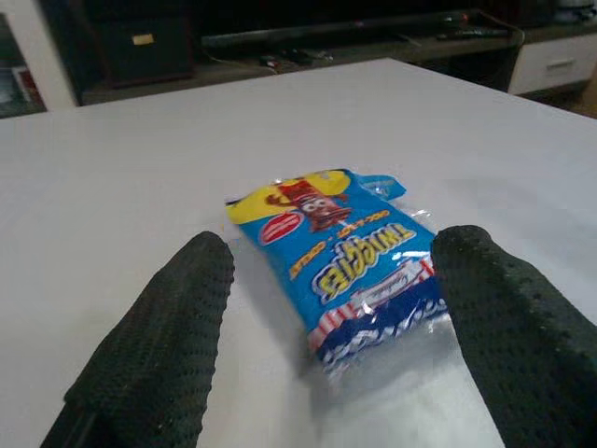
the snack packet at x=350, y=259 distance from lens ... 205mm
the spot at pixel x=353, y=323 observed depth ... 181mm
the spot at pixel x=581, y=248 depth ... 265mm
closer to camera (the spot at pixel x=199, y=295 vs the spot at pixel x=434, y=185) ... the spot at pixel x=199, y=295
